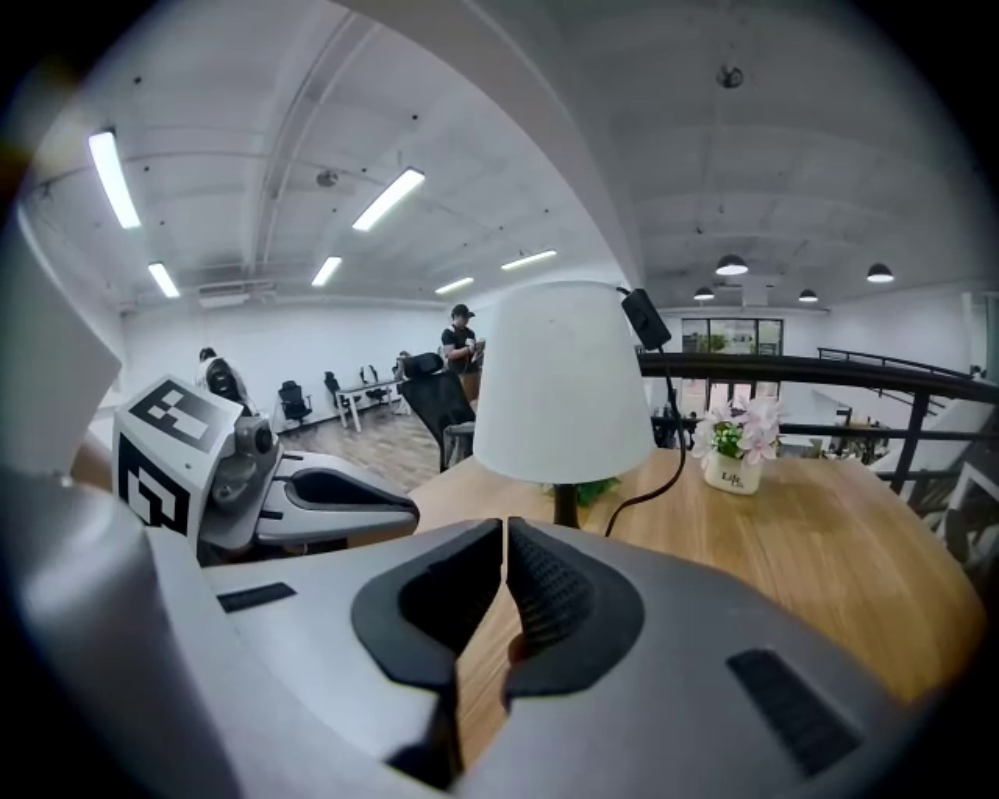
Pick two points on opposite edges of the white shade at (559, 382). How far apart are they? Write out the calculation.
Actual span ≈ 16.2 cm
Opposite edges: (483, 382), (642, 382)
Span in the image = 642 - 483 = 159 px
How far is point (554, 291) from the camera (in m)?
0.201
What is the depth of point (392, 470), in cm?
239.5
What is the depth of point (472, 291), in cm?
615.7
